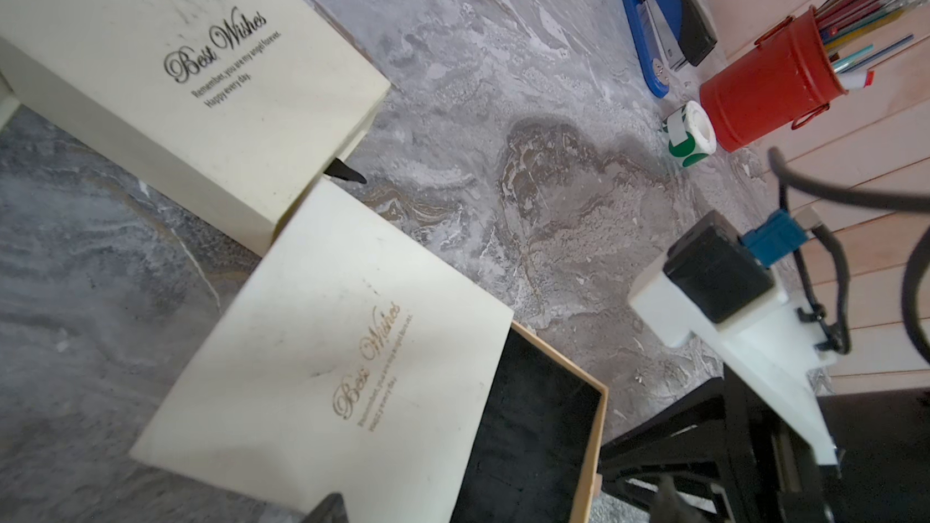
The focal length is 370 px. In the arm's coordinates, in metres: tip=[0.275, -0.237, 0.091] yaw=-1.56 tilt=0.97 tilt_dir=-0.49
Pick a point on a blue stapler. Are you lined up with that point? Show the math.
Blue stapler: at (673, 34)
Spot straight below the gripper: (431, 486)
Gap right in the picture ≈ 0.221 m
Gap up in the picture ≈ 0.350 m
Picture right, in the arm's axes = (cos(yaw), sin(yaw)) = (cos(-1.56), sin(-1.56)) = (0.011, -1.000)
Picture up, in the arm's axes = (-sin(yaw), cos(yaw)) = (1.000, 0.011)
Move = gap right × picture right + gap up × picture up = 0.221 × (0.011, -1.000) + 0.350 × (1.000, 0.011) = (0.352, -0.217) m
Target = tip + move = (0.275, -0.237) + (0.352, -0.217) = (0.627, -0.454) m
Length of the move = √(0.352² + (-0.217)²) = 0.414 m
Lined up (within 0.02 m)? 0.414 ≥ 0.02, so no
